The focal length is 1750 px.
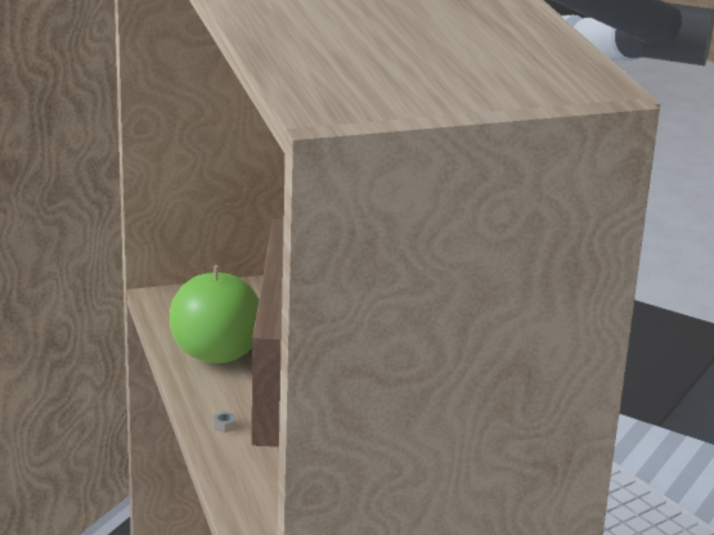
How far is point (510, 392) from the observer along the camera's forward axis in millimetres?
815

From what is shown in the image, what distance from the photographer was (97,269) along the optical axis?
5.650ft

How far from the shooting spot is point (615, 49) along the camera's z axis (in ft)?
5.589

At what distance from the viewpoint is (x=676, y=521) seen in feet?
4.987

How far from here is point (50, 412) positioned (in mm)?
1718

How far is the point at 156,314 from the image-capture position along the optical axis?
120.2 cm

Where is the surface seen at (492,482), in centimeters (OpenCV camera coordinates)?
(6.5, 10.3, 83.7)

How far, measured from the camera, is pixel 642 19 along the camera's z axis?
5.243 ft

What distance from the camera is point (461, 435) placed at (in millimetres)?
818

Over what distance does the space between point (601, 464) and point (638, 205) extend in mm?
140

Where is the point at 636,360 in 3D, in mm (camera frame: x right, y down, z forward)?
(429, 143, 2693)

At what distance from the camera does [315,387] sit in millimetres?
782

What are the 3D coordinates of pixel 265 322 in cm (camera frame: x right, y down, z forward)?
(-5.5, 3.3, 104.4)
